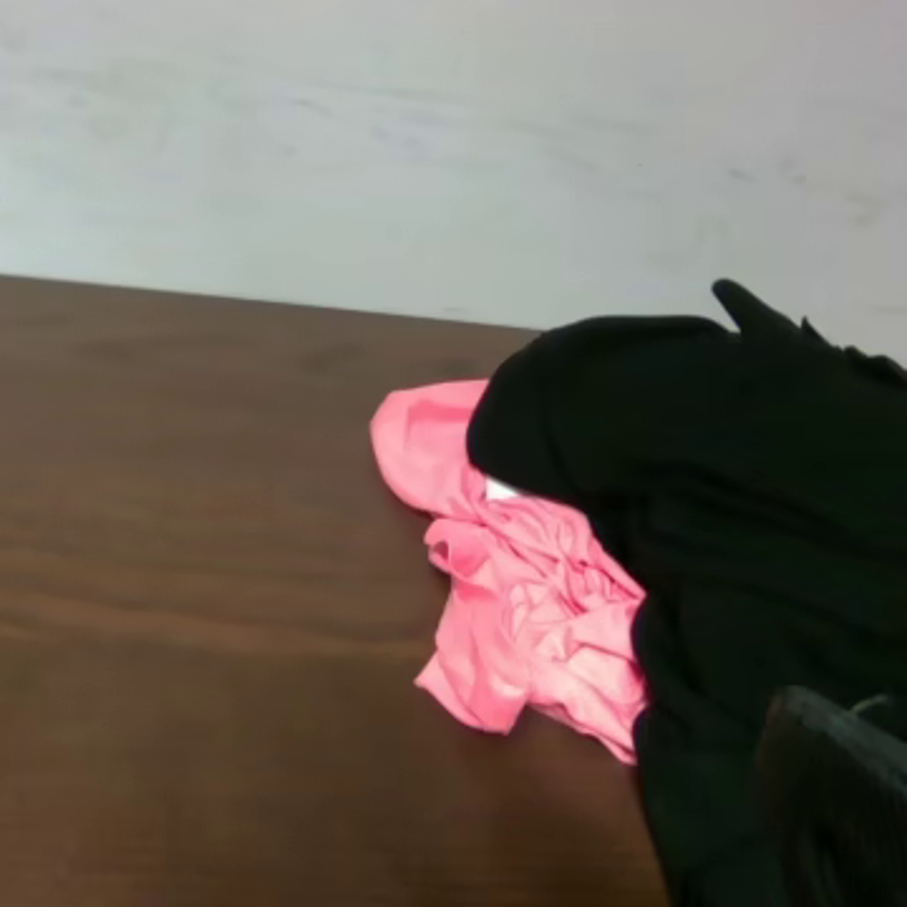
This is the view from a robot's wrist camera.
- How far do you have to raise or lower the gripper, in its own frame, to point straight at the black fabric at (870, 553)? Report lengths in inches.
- 3.1 inches down.
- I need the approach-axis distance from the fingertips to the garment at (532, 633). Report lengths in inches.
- 7.2 inches.
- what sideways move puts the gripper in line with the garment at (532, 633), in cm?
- 6.7 centimeters to the right.
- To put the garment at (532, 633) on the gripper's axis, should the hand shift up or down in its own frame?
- Down.
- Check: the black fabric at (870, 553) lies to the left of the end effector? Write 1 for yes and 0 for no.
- 0
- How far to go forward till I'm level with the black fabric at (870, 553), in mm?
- 170 millimeters.
